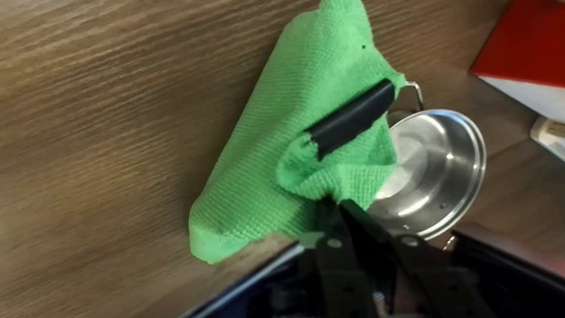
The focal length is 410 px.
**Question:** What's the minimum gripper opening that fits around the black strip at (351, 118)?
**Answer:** I'd say 1.4 centimetres.

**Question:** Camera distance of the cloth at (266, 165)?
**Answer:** I'd estimate 17.3 centimetres.

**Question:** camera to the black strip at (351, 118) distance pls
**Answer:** I'd say 16.7 centimetres.

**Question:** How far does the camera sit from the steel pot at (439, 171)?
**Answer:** Roughly 30.0 centimetres.

